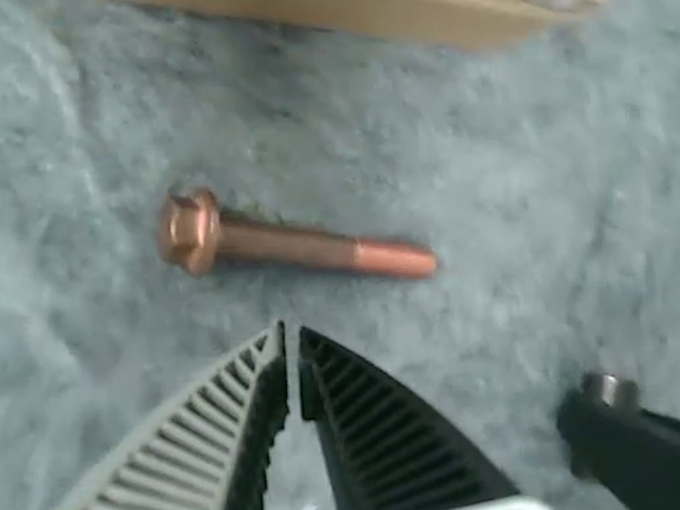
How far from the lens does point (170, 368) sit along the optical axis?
14.3 cm

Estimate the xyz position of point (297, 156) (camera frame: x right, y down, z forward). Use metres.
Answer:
(-0.011, -0.026, 0.156)

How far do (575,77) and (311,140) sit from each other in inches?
3.52

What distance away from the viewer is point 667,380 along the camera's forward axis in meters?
0.20

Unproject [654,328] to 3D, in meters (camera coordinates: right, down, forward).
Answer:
(0.103, 0.024, 0.194)

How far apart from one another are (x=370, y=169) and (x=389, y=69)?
28 millimetres

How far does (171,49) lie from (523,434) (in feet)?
0.47

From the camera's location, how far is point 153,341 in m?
0.14

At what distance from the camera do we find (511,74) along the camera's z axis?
0.18 meters

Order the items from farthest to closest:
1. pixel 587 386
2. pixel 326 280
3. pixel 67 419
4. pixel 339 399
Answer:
pixel 587 386 → pixel 326 280 → pixel 67 419 → pixel 339 399

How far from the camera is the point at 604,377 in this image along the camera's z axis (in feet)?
0.60

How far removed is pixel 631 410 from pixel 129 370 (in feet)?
0.47

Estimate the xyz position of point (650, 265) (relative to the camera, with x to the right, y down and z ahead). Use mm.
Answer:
(101, 3, 193)

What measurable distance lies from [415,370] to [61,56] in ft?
0.39

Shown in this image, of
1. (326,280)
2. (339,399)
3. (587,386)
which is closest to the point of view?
(339,399)

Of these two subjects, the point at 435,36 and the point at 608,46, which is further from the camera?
the point at 608,46

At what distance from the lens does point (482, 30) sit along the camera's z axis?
0.16m

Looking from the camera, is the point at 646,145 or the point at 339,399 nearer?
the point at 339,399

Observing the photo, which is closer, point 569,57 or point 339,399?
point 339,399

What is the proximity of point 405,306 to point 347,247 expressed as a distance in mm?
27

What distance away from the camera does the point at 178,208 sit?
0.13m

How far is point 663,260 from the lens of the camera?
19.5 centimetres

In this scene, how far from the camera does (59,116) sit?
13.8 cm
